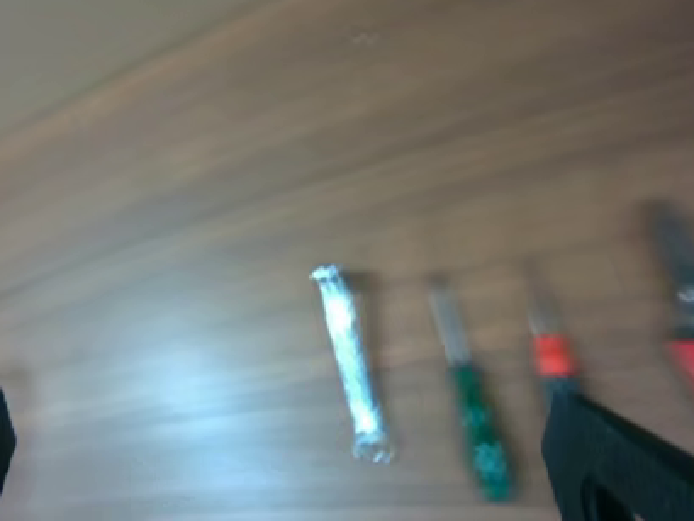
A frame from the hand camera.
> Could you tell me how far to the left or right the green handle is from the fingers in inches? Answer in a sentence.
The lateral move that lines the hand up with the green handle is 4.5 inches to the right.
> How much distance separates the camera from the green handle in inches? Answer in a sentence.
Relative to the camera, the green handle sits at a depth of 11.7 inches.
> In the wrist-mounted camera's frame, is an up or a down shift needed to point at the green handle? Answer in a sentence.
For the fingers to point right at the green handle, the wrist-cam view says move down.
